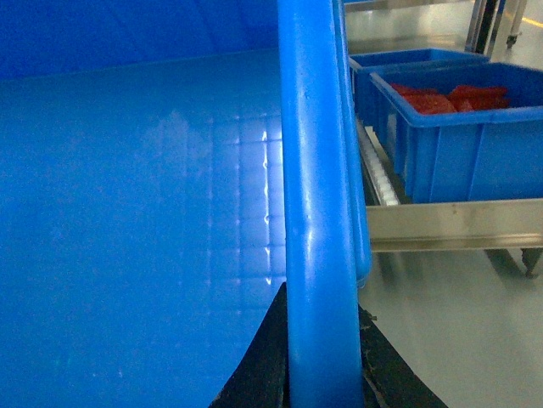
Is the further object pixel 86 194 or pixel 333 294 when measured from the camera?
pixel 86 194

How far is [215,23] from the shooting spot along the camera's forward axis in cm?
26.2

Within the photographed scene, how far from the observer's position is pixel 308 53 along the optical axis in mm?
94

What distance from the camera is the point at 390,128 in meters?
0.685

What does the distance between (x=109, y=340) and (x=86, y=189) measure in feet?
0.392

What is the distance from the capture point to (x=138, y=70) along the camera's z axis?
296mm

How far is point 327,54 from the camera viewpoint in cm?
9.5

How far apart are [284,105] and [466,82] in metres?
1.067

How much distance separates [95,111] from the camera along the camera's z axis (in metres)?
0.289

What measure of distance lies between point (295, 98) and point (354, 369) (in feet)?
0.224

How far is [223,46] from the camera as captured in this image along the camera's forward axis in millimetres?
283

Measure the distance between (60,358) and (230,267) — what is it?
13.4 centimetres

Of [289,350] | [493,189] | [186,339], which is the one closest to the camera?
[289,350]

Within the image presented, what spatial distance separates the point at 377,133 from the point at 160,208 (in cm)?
70.5

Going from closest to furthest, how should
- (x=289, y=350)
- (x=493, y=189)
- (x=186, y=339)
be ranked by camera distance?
(x=289, y=350), (x=186, y=339), (x=493, y=189)

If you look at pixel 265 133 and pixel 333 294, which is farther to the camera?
pixel 265 133

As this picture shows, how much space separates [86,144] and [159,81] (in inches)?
3.22

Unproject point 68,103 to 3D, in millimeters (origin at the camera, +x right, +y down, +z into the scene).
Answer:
(-183, -94, 294)

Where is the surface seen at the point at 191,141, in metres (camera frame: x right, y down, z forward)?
(-0.069, -0.055, 0.270)

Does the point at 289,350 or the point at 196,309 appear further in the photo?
the point at 196,309

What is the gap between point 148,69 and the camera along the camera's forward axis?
0.295 metres

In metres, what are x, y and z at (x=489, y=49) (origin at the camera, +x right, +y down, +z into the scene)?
(0.690, -0.525, 1.102)

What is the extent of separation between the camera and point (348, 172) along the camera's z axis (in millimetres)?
87
